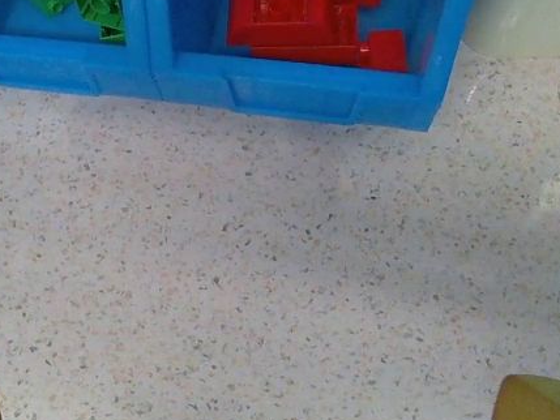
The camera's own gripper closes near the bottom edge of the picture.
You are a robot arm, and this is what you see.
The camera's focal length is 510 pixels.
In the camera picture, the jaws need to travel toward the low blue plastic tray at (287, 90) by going up.
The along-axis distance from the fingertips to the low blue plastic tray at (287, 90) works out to 21 cm.
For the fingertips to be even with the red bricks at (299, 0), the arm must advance 25 cm.
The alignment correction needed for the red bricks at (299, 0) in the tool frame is 3 cm right and 5 cm up.
